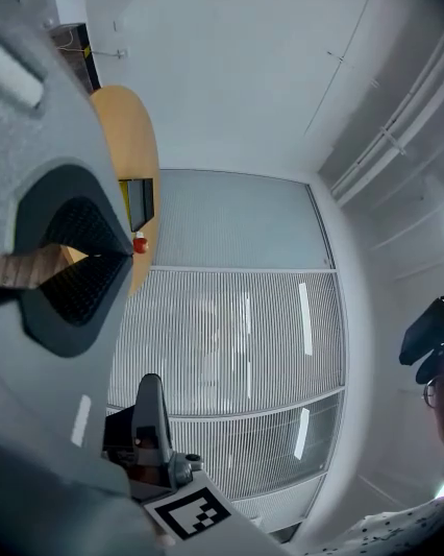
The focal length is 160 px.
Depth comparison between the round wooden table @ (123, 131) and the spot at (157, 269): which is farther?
spot at (157, 269)

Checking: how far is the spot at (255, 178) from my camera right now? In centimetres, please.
151.9

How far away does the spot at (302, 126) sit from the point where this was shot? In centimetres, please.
111.0

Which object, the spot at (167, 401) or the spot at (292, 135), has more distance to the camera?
spot at (292, 135)

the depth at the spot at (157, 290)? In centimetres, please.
111.7

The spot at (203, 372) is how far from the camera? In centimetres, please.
105.2

